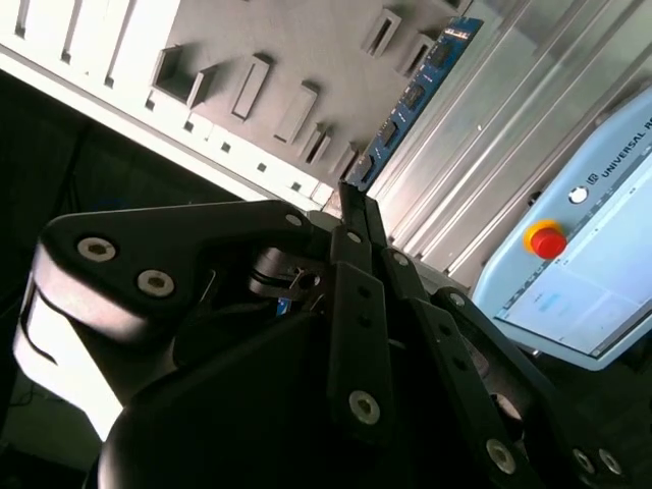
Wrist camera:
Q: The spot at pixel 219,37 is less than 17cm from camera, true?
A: No.
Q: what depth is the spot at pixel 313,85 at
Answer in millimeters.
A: 360mm.
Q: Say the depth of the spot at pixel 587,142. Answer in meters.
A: 0.348m.
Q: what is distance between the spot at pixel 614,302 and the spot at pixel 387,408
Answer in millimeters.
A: 489mm.
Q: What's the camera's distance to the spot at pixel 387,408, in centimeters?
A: 7.0cm.
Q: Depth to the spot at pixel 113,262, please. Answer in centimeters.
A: 7.3cm.
